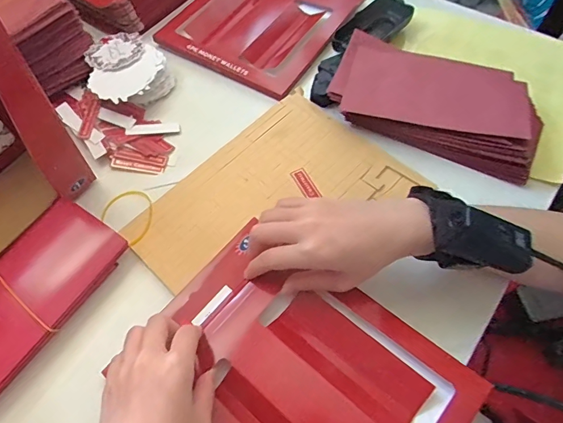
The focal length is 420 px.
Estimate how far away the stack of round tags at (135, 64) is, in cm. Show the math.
Endpoints: (87, 80), (175, 80)
Physical size ≈ 10.6 cm
Apparent size = 175 - 87 = 88 px
Distance = focal length · physical size / apparent size = 420 · 10.6 / 88 = 50.6 cm
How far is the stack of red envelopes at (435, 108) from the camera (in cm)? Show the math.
Endpoints: (339, 63), (539, 139)
Physical size ≈ 23.2 cm
Apparent size = √((539 - 339)² + (139 - 63)²) = 214 px
Distance = focal length · physical size / apparent size = 420 · 23.2 / 214 = 45.5 cm
